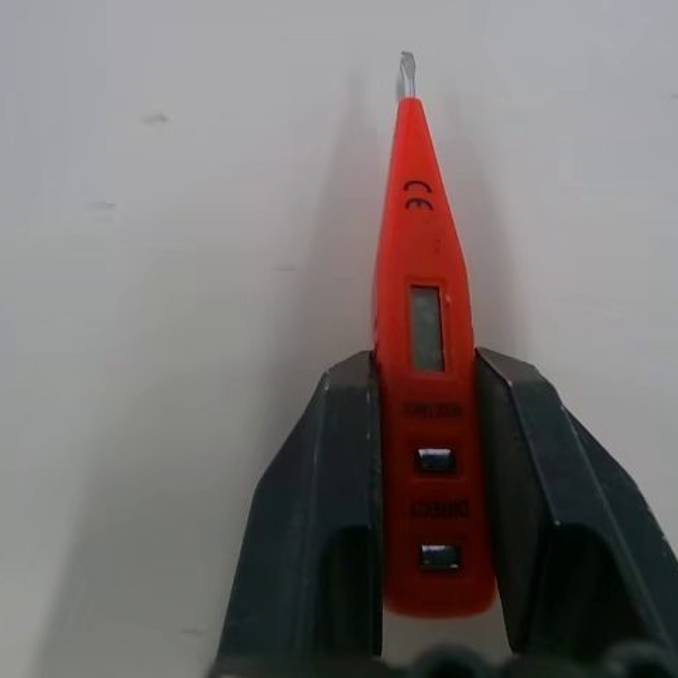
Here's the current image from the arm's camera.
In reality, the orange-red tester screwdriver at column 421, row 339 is 1.5 cm wide.
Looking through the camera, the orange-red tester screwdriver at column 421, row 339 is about 8.8 cm away.
